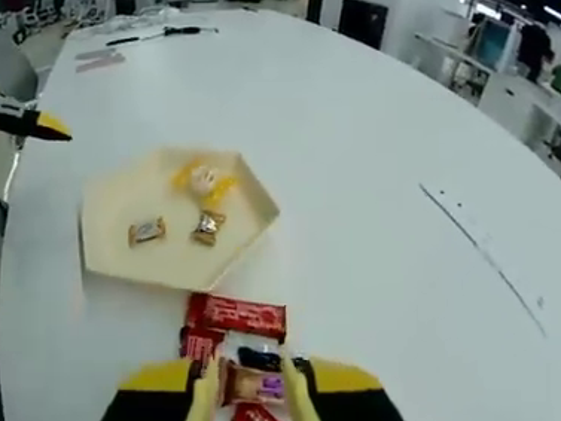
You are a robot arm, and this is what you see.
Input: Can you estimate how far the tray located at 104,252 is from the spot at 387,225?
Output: It's about 32.9 centimetres.
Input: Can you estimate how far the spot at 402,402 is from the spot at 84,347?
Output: It's about 28.2 centimetres.
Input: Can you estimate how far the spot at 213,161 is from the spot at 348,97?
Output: It's about 41.9 centimetres.
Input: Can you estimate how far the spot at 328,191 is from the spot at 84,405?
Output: It's about 36.6 centimetres.
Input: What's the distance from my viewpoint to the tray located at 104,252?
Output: About 28.0 centimetres from the camera.
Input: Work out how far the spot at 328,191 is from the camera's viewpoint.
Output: I'd estimate 40.8 centimetres.
